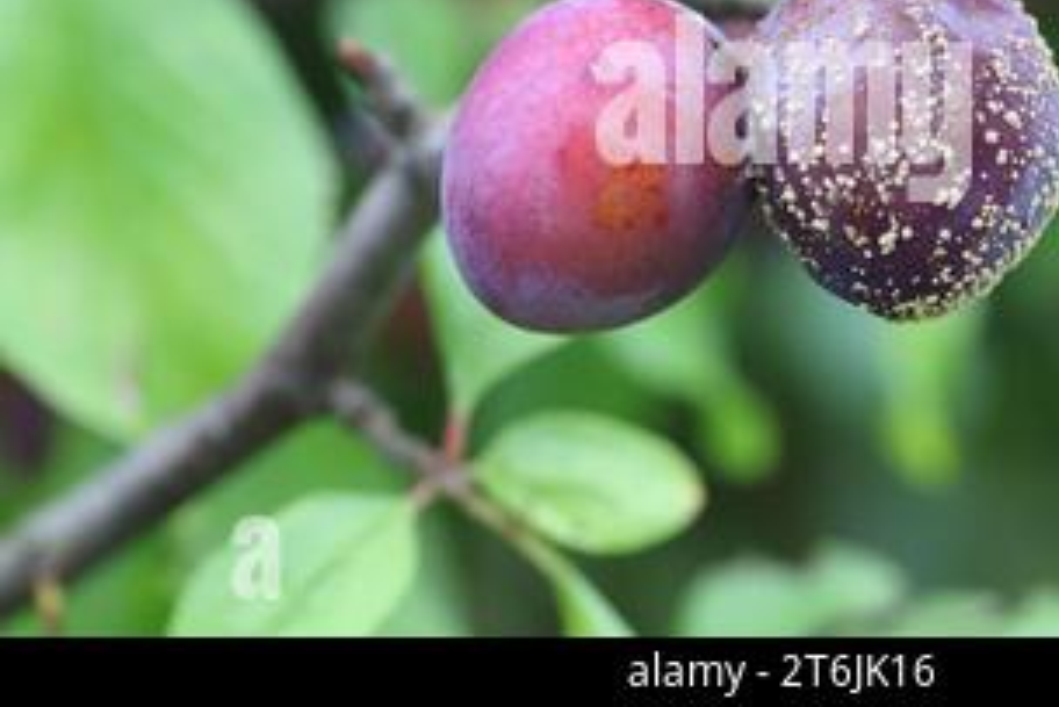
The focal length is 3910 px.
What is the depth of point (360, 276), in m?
0.470
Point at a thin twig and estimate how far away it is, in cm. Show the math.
Position in the image: (423, 461)
Endpoints: (329, 388), (534, 552)
Apparent span = sqrt((534 - 329)^2 + (552 - 388)^2) = 263 px
Physical span ≈ 3.2 cm
Distance from the camera = focal length * physical span / apparent span = 3910 * 3.2 / 263 = 47.6 cm
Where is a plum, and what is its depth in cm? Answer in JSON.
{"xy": [907, 127], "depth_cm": 38.8}
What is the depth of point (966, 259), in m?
0.392
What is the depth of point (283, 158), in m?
0.595
